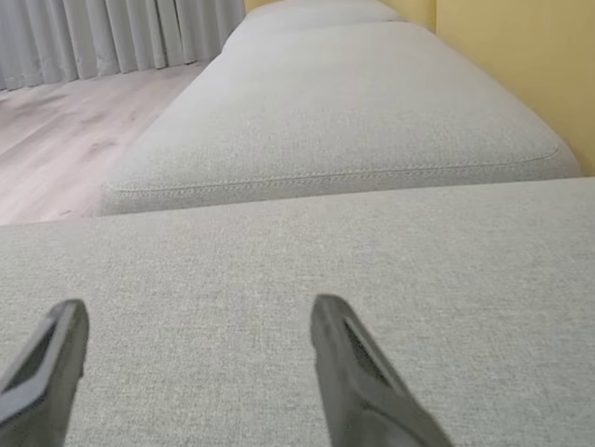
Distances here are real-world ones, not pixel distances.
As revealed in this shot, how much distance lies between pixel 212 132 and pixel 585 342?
1.793 feet

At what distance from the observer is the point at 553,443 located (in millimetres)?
215

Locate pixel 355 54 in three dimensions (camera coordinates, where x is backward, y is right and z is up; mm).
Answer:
(-1092, 102, 311)

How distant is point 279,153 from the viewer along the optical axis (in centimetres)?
65.8

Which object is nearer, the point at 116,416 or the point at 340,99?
the point at 116,416

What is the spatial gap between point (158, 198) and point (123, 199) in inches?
1.85

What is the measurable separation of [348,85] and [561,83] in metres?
0.27

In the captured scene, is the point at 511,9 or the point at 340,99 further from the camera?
the point at 511,9

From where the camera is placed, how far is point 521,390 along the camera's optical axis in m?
0.24

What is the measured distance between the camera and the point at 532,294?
301mm

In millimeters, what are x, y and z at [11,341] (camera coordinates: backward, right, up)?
(-278, -156, -64)

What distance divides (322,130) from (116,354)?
47.5 centimetres

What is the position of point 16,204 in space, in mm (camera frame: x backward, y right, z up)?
(-1597, -862, 65)

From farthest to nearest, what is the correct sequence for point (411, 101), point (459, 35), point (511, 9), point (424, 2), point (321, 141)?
point (424, 2)
point (459, 35)
point (511, 9)
point (411, 101)
point (321, 141)

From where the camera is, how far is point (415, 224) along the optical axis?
1.267ft

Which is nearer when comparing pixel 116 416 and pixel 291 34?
pixel 116 416

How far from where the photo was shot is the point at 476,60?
1185 millimetres

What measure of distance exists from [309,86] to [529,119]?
0.30m

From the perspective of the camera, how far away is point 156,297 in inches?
12.16

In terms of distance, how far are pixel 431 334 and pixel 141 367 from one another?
138 mm

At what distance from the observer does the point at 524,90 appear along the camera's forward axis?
91.9cm

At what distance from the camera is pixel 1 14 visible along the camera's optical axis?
11.596ft

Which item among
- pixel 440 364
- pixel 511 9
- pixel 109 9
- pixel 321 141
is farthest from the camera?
pixel 109 9
